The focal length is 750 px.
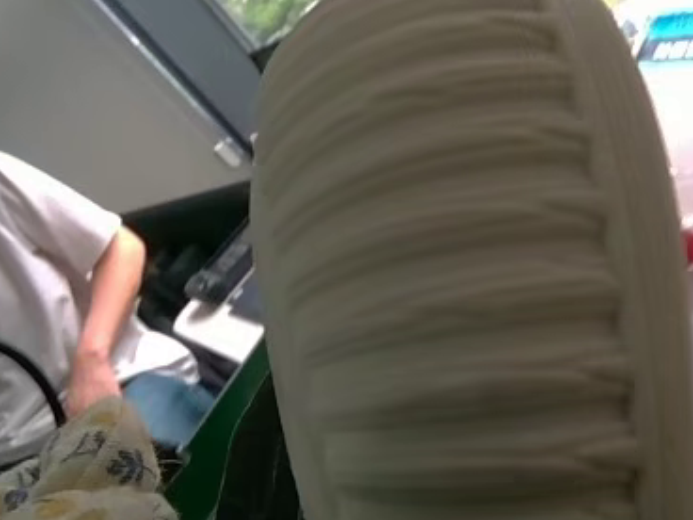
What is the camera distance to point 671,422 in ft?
0.233

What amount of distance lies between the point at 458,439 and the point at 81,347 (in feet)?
3.542

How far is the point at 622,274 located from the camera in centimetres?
7.0

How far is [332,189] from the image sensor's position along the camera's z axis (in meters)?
0.072

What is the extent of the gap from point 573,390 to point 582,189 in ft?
0.062

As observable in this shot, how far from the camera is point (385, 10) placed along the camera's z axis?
0.239 feet

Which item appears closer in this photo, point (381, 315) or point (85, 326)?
point (381, 315)

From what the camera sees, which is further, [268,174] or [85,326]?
[85,326]

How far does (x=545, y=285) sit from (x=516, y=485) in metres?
0.019

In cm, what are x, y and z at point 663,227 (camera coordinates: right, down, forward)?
(3.1, -0.3, 7.1)

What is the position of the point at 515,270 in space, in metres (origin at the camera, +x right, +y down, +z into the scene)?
(0.016, 0.001, 0.069)

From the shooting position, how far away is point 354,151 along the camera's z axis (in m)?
0.071

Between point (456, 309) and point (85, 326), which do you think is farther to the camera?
point (85, 326)

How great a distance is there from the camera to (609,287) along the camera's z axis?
2.75 inches

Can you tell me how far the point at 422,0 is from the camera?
7.2cm

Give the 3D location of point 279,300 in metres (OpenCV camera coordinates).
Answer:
(-0.007, 0.004, 0.079)

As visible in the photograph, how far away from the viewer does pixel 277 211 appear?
3.09 inches

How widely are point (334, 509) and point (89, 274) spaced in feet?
3.715

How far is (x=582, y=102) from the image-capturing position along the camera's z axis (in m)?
0.069
